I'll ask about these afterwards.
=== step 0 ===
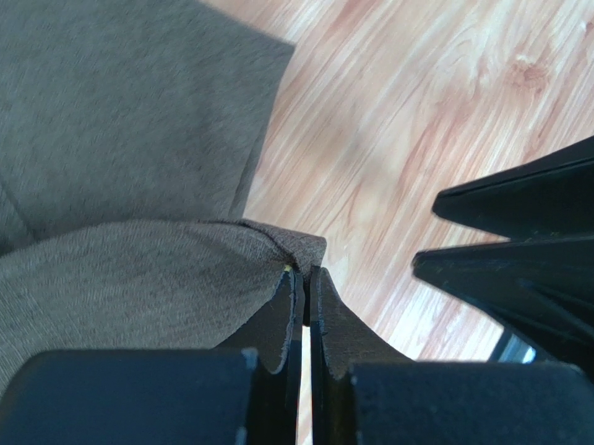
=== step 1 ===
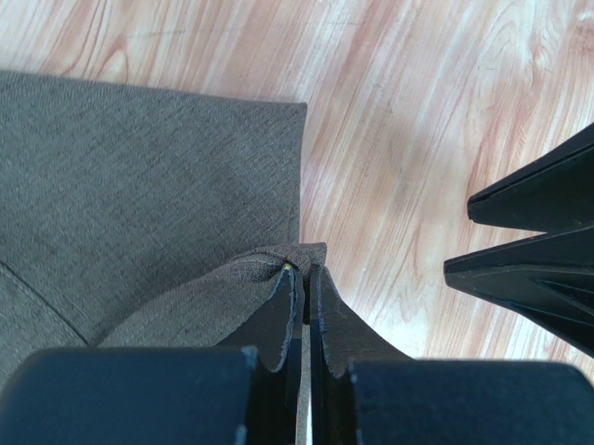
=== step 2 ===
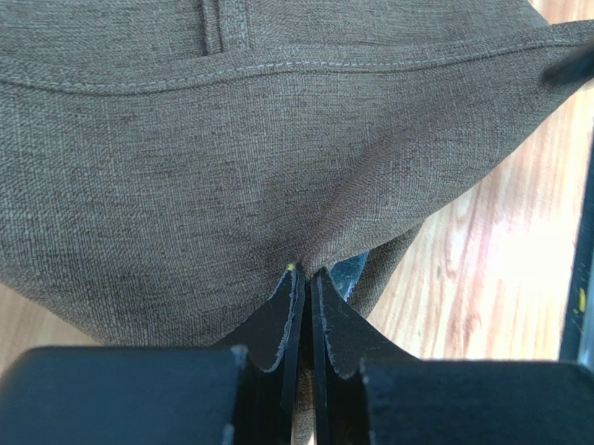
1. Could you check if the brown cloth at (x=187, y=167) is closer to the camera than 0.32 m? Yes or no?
yes
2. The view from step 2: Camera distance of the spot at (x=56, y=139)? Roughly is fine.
0.13 m, roughly.
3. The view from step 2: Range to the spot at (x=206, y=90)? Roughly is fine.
Roughly 0.14 m from the viewpoint.
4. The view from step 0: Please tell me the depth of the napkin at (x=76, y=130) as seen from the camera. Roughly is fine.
Depth: 0.19 m.
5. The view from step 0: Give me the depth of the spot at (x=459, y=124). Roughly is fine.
Maybe 0.28 m.
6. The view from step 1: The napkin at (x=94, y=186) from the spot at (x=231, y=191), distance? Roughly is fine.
It's about 0.06 m.
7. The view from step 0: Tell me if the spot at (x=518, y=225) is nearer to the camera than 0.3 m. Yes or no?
yes
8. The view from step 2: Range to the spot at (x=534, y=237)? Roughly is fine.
Depth: 0.20 m.
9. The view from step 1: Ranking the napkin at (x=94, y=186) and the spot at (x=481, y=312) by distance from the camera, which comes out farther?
The spot at (x=481, y=312) is more distant.
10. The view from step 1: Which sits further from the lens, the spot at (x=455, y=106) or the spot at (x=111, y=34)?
The spot at (x=455, y=106) sits farther back.
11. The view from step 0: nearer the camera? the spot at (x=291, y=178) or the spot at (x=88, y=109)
The closer one is the spot at (x=88, y=109).
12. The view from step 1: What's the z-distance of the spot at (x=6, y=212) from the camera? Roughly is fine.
Depth: 0.18 m.
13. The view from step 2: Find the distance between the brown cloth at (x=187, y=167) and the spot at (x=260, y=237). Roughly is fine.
It's about 0.04 m.
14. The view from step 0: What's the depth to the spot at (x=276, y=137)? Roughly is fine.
Maybe 0.23 m.
